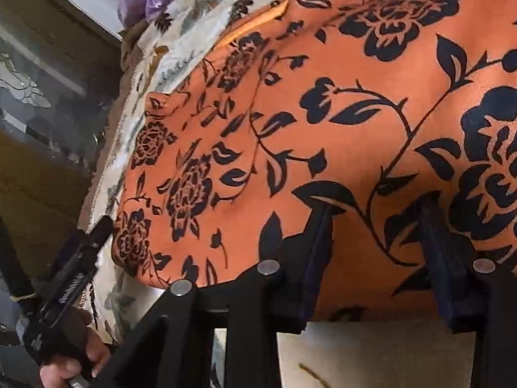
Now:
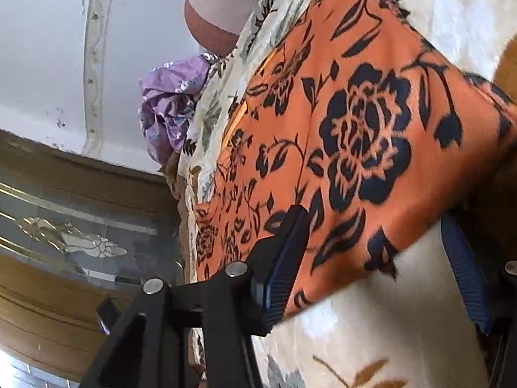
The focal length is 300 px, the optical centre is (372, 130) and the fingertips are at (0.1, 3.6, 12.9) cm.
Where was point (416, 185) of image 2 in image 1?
out of view
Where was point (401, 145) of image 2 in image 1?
out of view
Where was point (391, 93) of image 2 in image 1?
out of view
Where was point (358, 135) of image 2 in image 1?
out of view
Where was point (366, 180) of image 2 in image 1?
out of view
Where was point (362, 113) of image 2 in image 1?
out of view
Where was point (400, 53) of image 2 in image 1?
out of view
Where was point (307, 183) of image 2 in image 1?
[416, 174]
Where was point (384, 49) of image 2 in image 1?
out of view
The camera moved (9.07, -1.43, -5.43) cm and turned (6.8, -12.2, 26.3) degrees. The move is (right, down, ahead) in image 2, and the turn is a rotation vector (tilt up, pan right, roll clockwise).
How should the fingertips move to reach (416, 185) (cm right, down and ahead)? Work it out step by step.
Match in image 1: out of view, so can't triangulate
Depth by eye: about 11.3 cm
Right of the camera = (x - centre x) * depth / focal length = (416 - 372) * 11.3 / 300 = 1.7 cm
Down from the camera = (y - centre y) * depth / focal length = (185 - 130) * 11.3 / 300 = 2.1 cm
Offset = (right, down, depth) - fingertips = (1.7, 2.1, 11.3) - (0.1, 3.6, 12.9) = (1.6, -1.5, -1.6) cm
Would closing now pinch that exact spot? no
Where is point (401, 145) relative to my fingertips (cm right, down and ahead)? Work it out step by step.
Match in image 1: out of view, so can't triangulate
Depth by eye: about 12.3 cm
Right of the camera = (x - centre x) * depth / focal length = (401 - 372) * 12.3 / 300 = 1.2 cm
Down from the camera = (y - centre y) * depth / focal length = (145 - 130) * 12.3 / 300 = 0.6 cm
Offset = (right, down, depth) - fingertips = (1.2, 0.6, 12.3) - (0.1, 3.6, 12.9) = (1.1, -3.0, -0.6) cm
Would closing now pinch that exact spot? no
